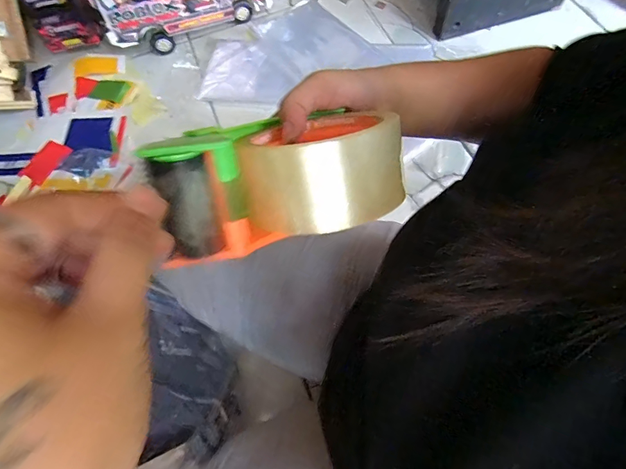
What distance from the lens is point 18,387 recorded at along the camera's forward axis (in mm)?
94

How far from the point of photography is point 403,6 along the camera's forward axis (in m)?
0.828

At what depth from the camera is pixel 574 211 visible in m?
0.301

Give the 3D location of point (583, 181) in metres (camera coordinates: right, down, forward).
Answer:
(0.209, -0.042, 0.293)

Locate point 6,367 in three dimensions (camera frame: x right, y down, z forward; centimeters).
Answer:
(-7.0, 3.0, 9.5)

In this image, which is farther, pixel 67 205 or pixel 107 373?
pixel 67 205

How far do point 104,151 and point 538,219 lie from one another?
727 millimetres

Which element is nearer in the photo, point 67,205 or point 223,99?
point 67,205

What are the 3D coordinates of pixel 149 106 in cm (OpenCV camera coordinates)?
(-32.0, -25.6, 76.7)

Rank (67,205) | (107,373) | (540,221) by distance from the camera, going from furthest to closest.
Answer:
(540,221), (67,205), (107,373)

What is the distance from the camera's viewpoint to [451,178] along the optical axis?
66.7cm

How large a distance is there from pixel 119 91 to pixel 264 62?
317 millimetres

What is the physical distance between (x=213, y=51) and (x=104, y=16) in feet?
0.657

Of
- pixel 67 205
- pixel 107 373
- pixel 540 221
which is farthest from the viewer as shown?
pixel 540 221

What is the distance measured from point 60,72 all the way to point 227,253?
90.2 cm

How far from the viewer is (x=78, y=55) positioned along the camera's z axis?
84.0 centimetres

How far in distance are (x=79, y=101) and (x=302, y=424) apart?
0.755 metres

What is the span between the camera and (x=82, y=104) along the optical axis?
79.4 centimetres

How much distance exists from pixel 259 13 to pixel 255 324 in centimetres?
72.0

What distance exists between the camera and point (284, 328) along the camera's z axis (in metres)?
0.454

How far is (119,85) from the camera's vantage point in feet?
2.720

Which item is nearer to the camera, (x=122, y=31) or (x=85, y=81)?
(x=122, y=31)

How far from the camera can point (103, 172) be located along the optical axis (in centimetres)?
73.6
